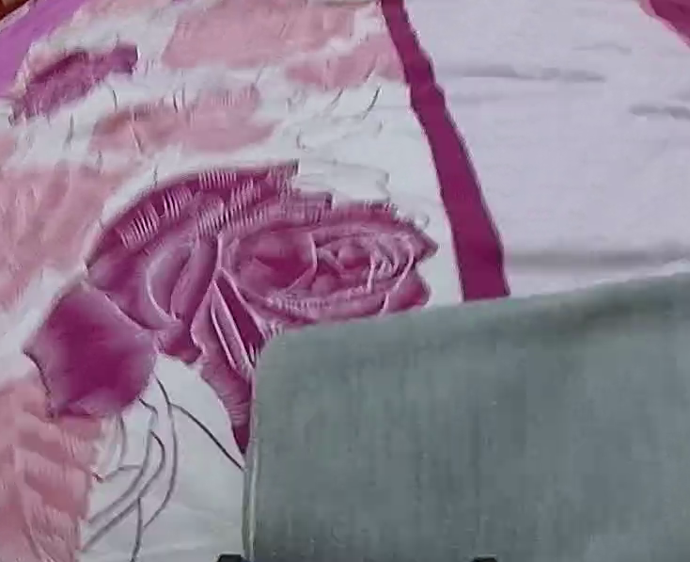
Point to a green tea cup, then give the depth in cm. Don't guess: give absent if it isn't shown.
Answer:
absent
Can the camera see the bed right now?
Answer:
Yes.
